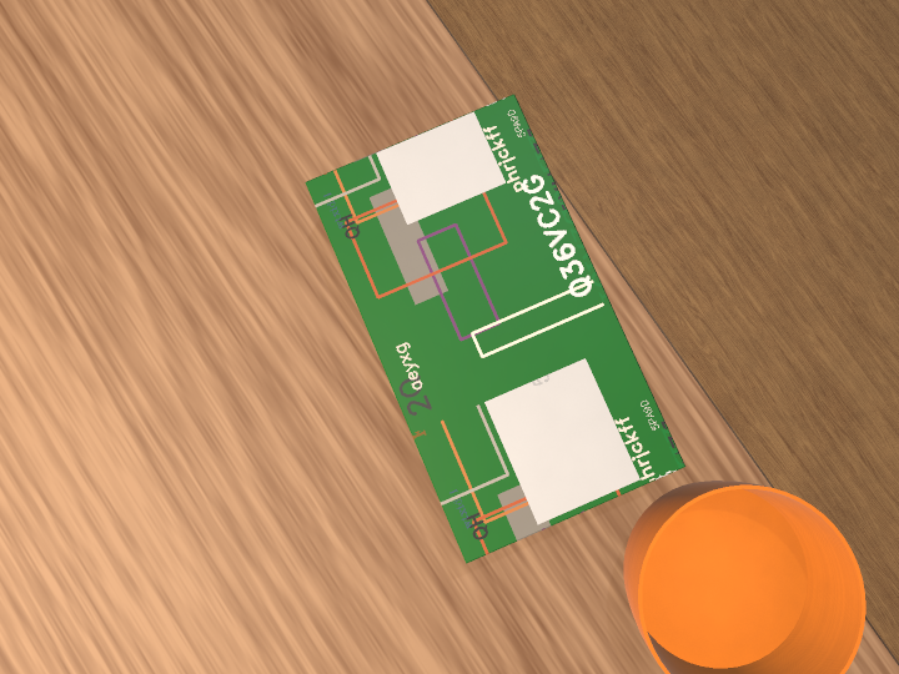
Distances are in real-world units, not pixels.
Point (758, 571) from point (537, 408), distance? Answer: Roughly 18.5 centimetres.
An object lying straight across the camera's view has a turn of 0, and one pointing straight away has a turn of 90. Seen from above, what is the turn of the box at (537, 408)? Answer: Roughly 67 deg.
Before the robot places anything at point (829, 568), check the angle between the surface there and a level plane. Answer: Roughly 84 deg.
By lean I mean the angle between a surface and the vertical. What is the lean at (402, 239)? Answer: Roughly 90 deg.
